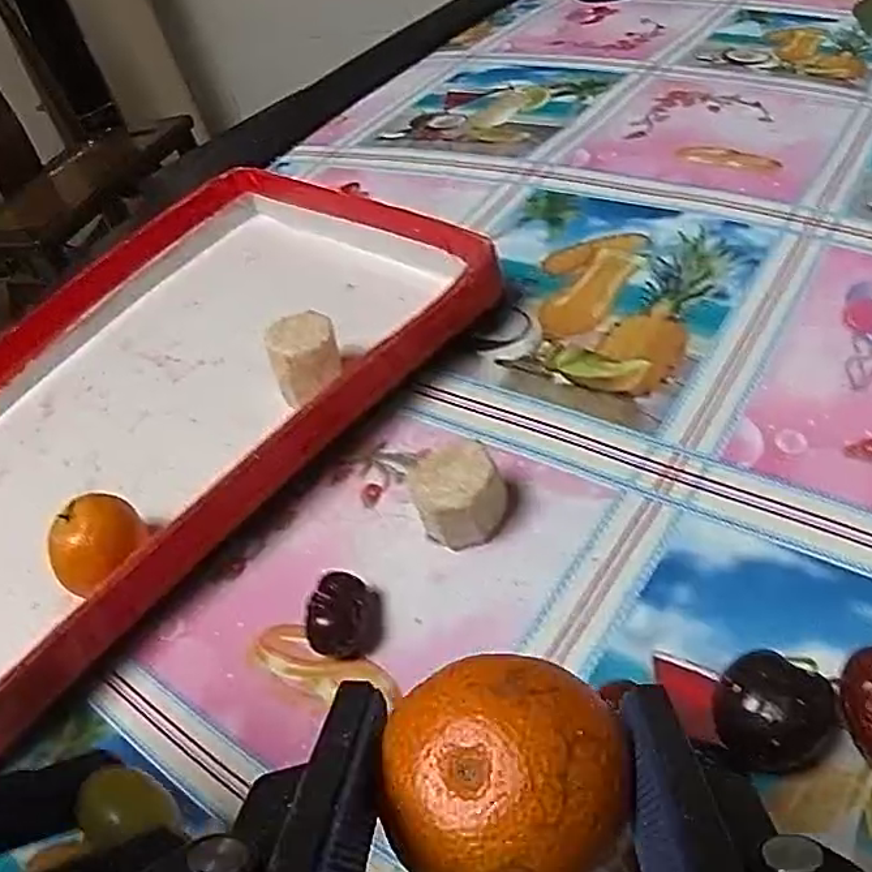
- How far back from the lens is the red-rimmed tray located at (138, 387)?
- 0.33 metres
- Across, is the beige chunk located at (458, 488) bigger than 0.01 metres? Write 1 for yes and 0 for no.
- 1
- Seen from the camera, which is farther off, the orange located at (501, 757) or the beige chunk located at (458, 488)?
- the beige chunk
